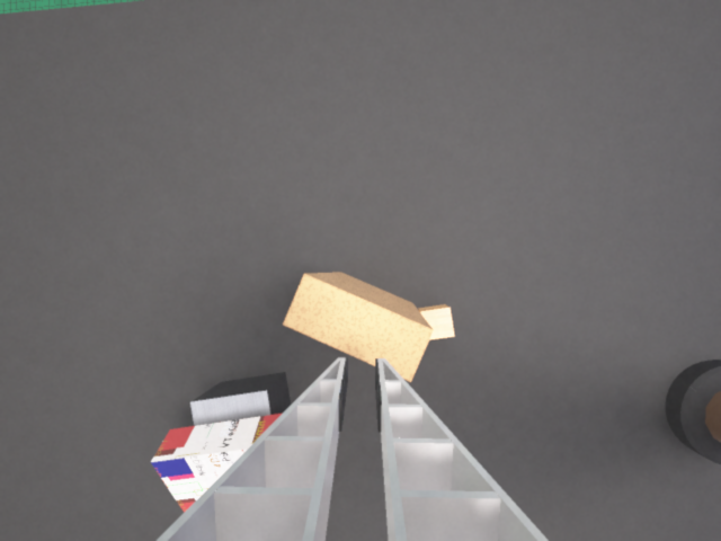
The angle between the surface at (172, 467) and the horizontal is 25°.
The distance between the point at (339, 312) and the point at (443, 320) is 151 millimeters.
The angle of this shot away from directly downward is 4°.
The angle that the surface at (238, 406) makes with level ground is 0°.
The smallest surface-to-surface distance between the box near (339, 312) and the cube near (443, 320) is 7 millimeters.
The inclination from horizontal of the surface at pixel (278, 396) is 90°.
